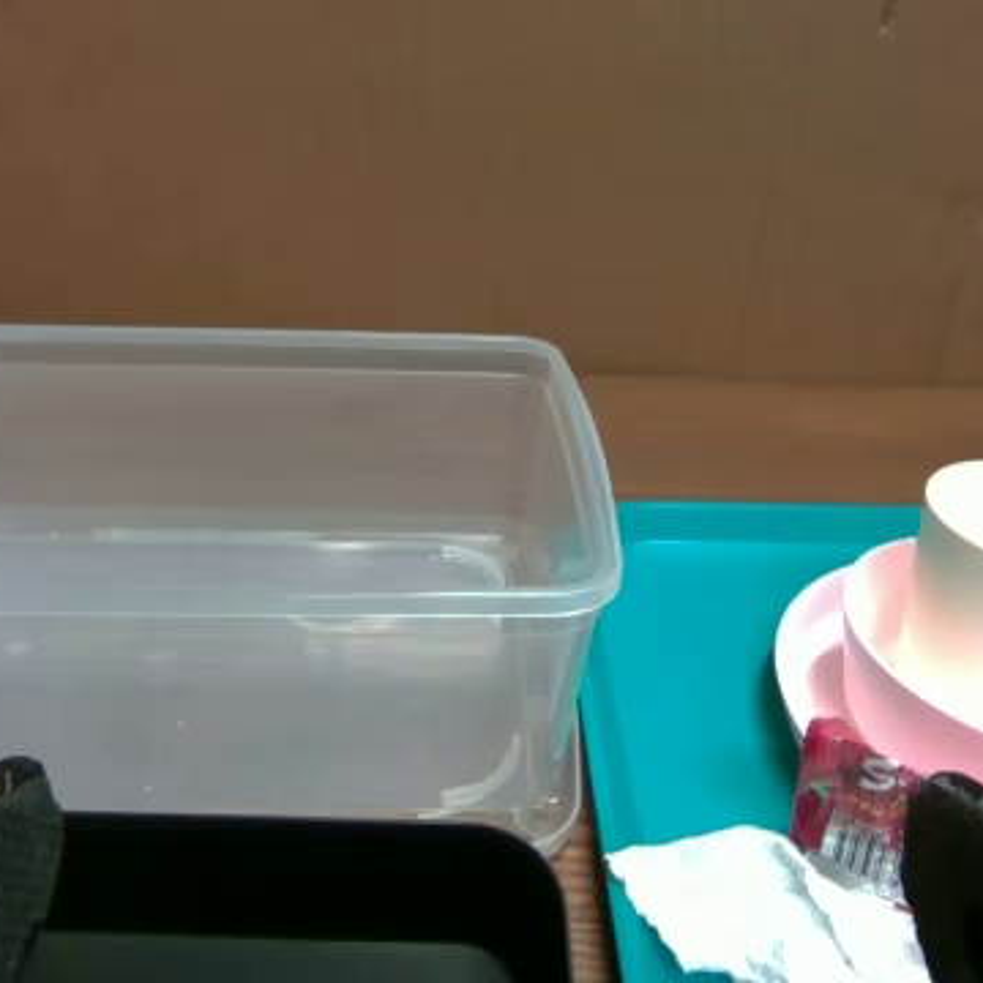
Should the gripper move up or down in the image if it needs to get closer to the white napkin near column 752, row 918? down
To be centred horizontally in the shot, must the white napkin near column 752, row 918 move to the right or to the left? left
